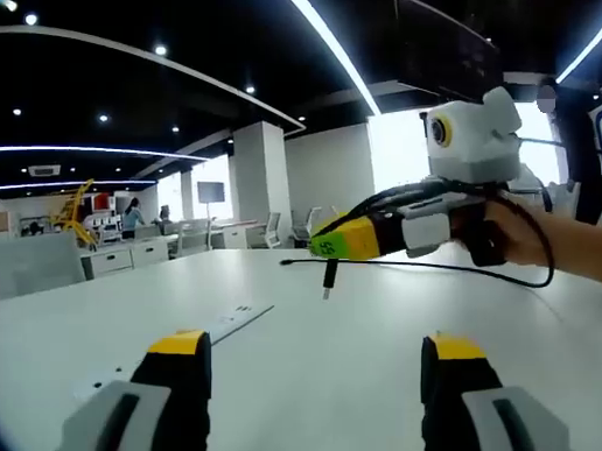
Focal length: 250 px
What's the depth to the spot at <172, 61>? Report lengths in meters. Around 2.028 meters
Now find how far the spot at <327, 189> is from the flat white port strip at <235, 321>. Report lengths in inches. Around 194.6 inches
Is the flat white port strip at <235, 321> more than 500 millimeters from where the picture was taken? No
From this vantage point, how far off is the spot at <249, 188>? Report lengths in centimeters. Around 446.3 centimeters
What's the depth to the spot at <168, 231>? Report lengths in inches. Around 160.9 inches
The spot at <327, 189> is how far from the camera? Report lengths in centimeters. Around 512.1 centimeters
